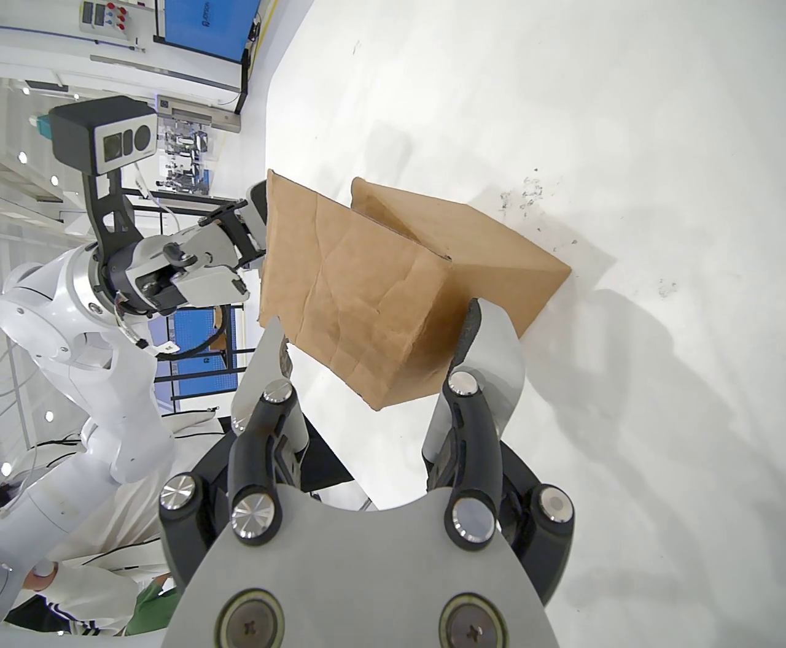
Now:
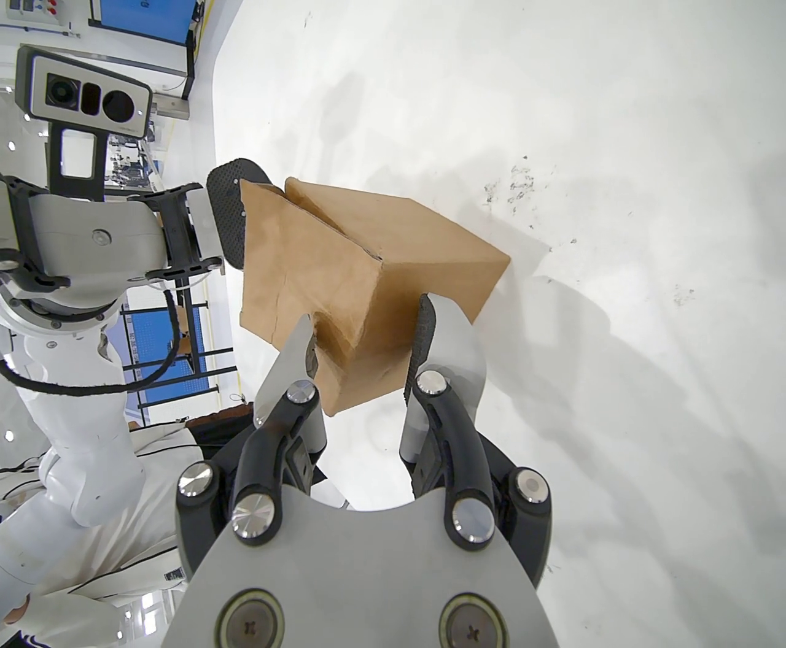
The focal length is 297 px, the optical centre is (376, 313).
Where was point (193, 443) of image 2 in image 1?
[220, 431]
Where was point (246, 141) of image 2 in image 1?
[294, 156]
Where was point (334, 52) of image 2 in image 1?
[378, 77]
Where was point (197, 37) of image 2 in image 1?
[252, 56]
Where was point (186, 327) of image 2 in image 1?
[221, 326]
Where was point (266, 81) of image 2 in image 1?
[316, 101]
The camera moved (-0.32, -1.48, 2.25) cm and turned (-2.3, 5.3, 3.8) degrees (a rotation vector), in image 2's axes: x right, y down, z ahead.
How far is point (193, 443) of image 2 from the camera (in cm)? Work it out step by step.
Same point in image 1: (220, 431)
Lens distortion: small
Corrected for the turn = (220, 431) rotated by (2.3, -5.3, -3.8) degrees = (194, 435)
Disparity in y = 435 − 443 = -8 px, too small to triangulate
Estimated depth ≈ 76.2 cm
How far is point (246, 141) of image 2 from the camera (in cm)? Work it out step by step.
Same point in image 1: (294, 156)
Lens distortion: small
Corrected for the turn = (294, 156) rotated by (2.3, -5.3, -3.8) degrees = (250, 142)
Disparity in x = 250 − 246 = 4 px, too small to triangulate
Estimated depth ≈ 40.3 cm
